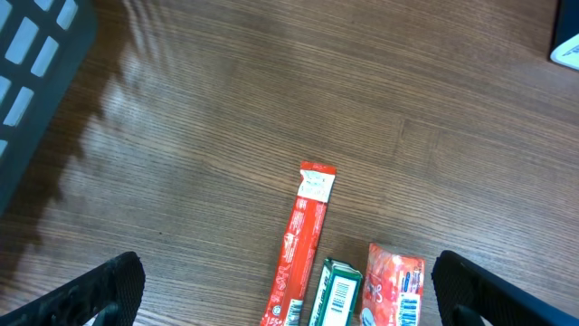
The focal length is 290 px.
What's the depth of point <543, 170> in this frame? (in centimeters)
29.4 cm.
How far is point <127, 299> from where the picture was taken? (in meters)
0.086 m.
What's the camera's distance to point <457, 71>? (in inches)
11.4 in.
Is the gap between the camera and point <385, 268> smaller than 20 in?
Yes.
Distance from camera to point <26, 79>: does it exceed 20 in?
No.
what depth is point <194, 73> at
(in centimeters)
25.5 cm.
